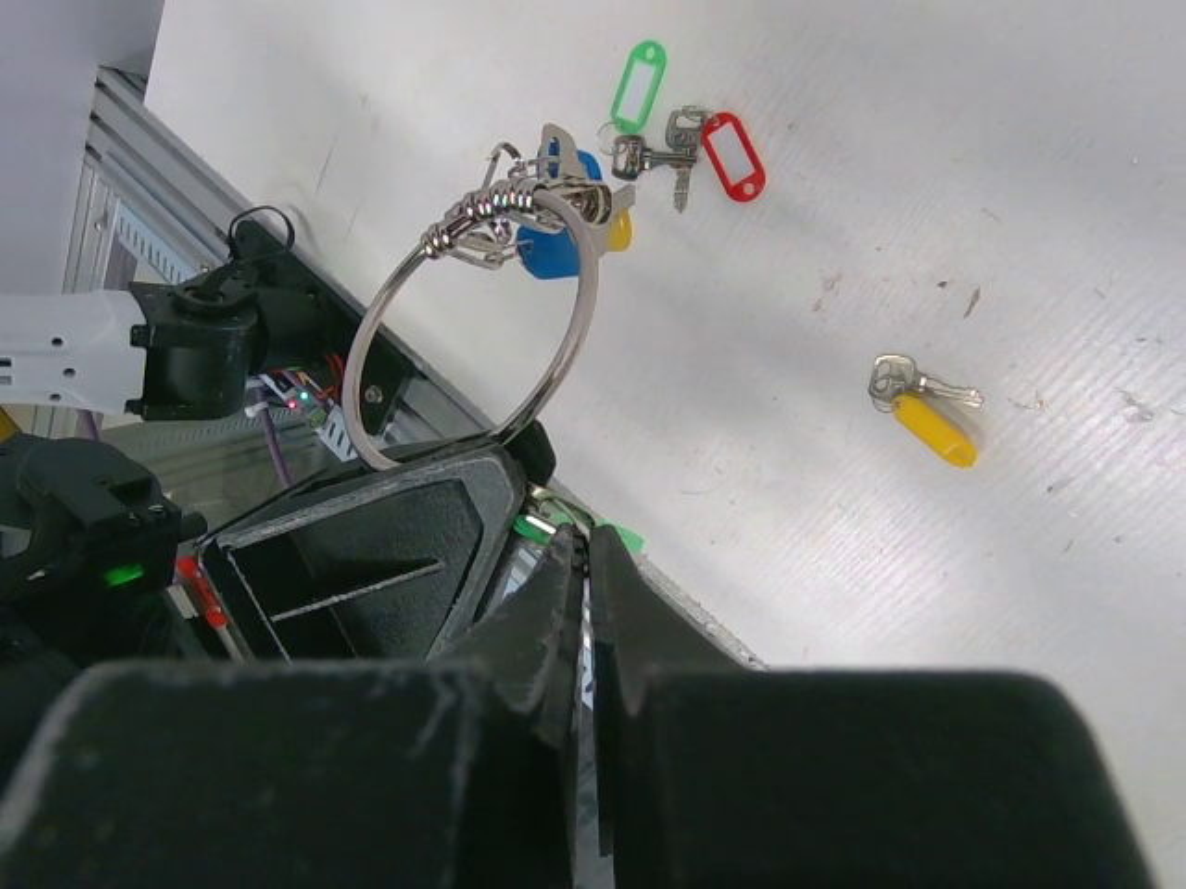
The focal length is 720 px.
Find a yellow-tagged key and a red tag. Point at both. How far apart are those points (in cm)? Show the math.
Yellow-tagged key: pixel (916, 415), depth ≈ 36.1 cm
Red tag: pixel (738, 167), depth ≈ 38.2 cm
Offset in the image plane ≈ 15.8 cm
Depth offset = 38.2 - 36.1 = 2.1 cm
Total distance = √(offset in the image plane² + depth offset²) = √(15.8² + 2.1²) = 15.9 cm
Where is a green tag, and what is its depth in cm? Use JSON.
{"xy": [649, 56], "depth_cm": 39.1}
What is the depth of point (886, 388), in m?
0.372
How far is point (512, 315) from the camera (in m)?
0.473
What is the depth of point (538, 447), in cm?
16.5
